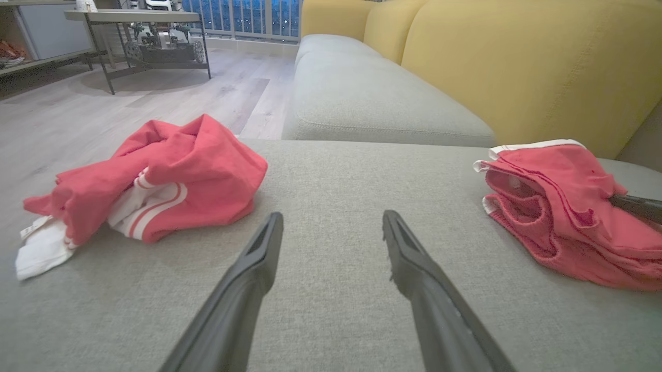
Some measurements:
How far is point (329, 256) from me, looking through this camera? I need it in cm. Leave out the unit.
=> 21.5
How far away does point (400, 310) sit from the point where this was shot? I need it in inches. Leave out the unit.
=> 7.1
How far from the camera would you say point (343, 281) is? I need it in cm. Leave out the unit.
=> 19.6
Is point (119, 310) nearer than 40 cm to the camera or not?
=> Yep
